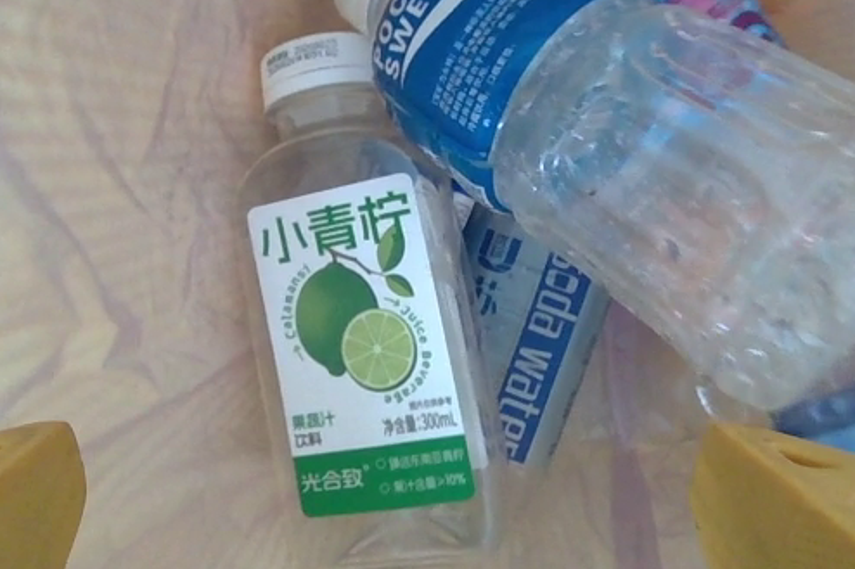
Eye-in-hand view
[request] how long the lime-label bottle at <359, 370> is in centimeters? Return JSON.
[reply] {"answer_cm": 15.7}
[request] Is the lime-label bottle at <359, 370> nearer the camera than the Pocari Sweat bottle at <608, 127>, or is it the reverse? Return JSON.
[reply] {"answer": "Pocari Sweat bottle"}
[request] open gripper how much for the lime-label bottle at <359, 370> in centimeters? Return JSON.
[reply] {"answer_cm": 6.4}
